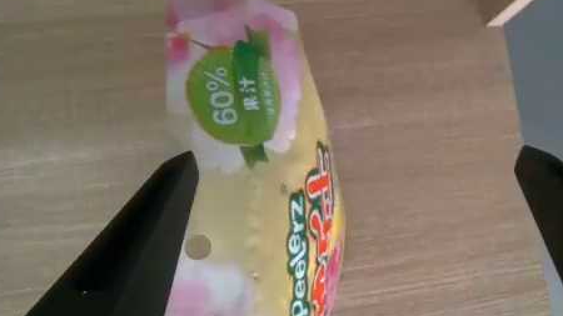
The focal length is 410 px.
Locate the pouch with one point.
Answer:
(255, 210)

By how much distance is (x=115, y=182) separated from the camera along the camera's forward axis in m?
0.303

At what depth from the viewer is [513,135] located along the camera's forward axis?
0.329 metres

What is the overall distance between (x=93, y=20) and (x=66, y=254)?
16.9cm

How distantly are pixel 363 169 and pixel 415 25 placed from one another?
5.10 inches

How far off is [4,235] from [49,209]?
33mm

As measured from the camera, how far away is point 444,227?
1.035 feet

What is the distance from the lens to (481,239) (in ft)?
1.037

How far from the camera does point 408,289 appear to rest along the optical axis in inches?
12.11

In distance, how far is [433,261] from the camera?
1.022 ft

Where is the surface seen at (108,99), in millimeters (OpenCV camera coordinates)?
(-124, -42, 310)

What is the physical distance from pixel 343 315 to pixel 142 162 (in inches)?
7.38

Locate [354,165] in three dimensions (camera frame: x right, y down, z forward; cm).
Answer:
(5.7, 0.6, 31.7)

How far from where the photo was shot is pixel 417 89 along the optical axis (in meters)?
0.329

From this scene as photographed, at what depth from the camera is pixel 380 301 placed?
30.5 centimetres
